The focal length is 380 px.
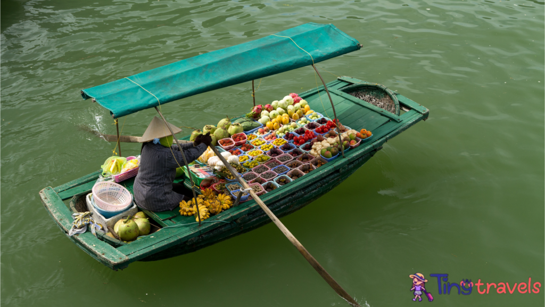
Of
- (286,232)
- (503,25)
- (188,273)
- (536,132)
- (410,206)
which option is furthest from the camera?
(503,25)

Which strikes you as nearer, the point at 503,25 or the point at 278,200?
the point at 278,200

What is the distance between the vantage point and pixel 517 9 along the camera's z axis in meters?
12.0

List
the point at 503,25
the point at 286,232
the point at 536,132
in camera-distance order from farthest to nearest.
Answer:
the point at 503,25
the point at 536,132
the point at 286,232

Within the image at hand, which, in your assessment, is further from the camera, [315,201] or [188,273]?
[315,201]

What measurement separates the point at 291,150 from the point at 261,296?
2.44 metres

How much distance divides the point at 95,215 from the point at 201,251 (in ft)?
5.41

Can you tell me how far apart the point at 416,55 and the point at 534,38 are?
11.2 ft

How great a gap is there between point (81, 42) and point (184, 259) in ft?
28.2

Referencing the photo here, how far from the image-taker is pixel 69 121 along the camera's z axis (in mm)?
8703

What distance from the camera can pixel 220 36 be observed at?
11625 millimetres

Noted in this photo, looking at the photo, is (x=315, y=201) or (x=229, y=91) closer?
(x=315, y=201)

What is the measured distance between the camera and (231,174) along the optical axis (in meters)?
5.93

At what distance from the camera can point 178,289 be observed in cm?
546

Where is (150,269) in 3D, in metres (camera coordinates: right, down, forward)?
(-1.81, 1.72, 5.69)

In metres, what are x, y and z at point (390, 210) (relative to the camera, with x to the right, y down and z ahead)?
(2.07, 1.00, 6.74)

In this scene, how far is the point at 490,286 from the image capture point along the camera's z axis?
218 inches

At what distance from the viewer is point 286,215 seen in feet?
20.1

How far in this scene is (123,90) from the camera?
187 inches

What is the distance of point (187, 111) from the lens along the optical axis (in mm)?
9031

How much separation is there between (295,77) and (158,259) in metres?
6.49

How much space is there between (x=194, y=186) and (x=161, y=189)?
60 centimetres

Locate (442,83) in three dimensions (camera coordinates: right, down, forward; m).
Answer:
(4.32, -1.76, 9.73)
